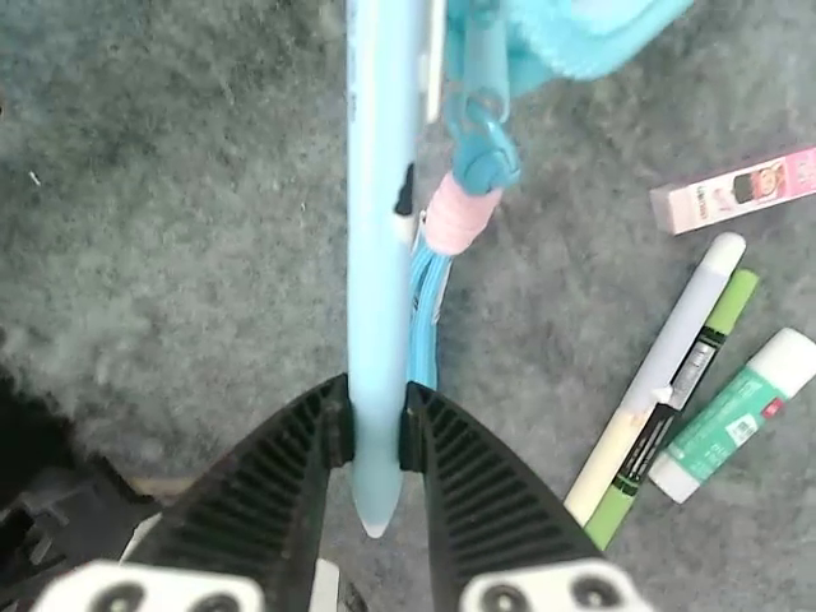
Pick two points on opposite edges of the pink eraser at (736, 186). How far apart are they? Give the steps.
Physical size ≈ 1.6 cm
Edge pixels: (732, 171), (743, 213)
Apparent size = √((743 - 732)² + (213 - 171)²) = 43 px
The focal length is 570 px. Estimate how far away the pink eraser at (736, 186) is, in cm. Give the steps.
Depth = focal length × physical size / apparent size = 570 × 1.6 / 43 = 21.2 cm
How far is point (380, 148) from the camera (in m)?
0.10
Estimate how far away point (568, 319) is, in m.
0.22
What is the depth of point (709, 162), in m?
0.21
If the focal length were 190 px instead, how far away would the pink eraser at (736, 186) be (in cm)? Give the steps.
Depth = focal length × physical size / apparent size = 190 × 1.6 / 43 = 7.1 cm
